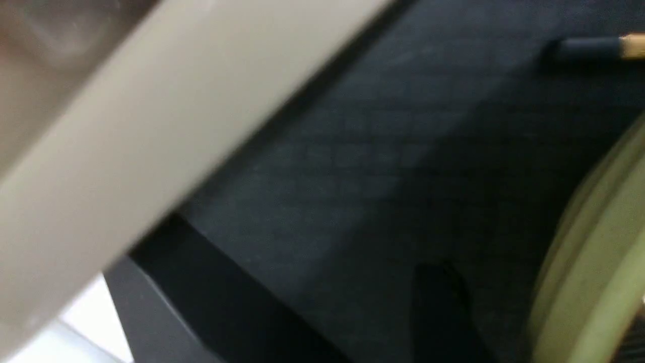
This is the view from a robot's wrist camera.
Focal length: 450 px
What is the depth value of the spot at (248, 159)?
Answer: About 150 mm.
Is the gap between the camera and the gold-banded black chopstick @ (587, 48) smaller than 300 mm? Return a boolean.
Answer: True
Depth-wise, the spot at (427, 244) or the spot at (451, 69): which comes first?
Answer: The spot at (451, 69).
Measure the straight-line distance from the spot at (346, 294) to the gold-banded black chopstick @ (587, 48).
Answer: About 115 mm.
Guess how far the spot at (390, 259) is from the lens.
Answer: About 166 mm.
Estimate the distance that separates the spot at (248, 159) and the spot at (427, 244).
Answer: About 71 mm.
So how far away from us is the spot at (303, 174) in this picture?
Answer: About 153 mm.
